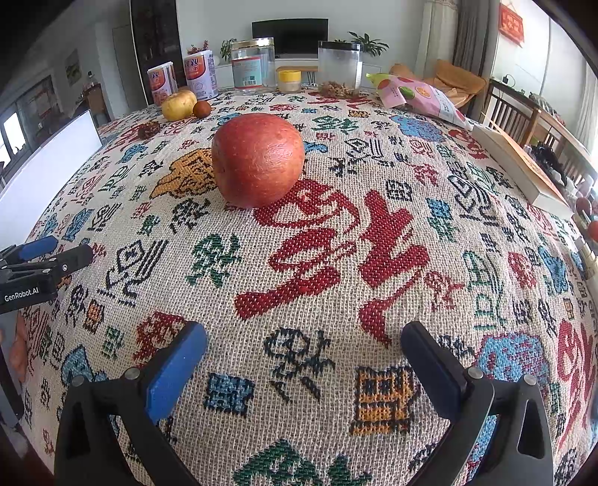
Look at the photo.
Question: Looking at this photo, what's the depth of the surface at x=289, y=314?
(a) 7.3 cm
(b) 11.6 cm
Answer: (b)

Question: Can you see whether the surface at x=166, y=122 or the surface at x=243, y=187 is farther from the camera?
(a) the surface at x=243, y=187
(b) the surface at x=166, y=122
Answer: (b)

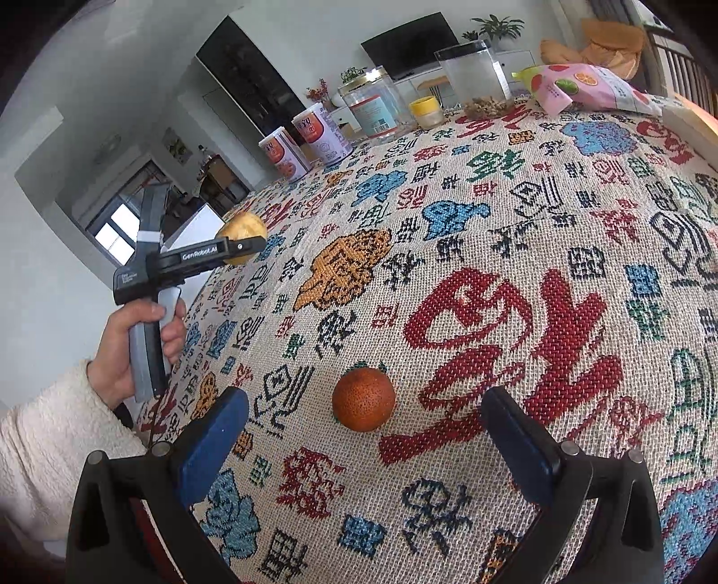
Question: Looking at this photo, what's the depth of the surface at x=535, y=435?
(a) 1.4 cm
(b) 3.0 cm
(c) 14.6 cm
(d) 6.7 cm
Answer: (d)

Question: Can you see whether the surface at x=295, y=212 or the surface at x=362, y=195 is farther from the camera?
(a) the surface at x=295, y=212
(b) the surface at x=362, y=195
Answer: (a)

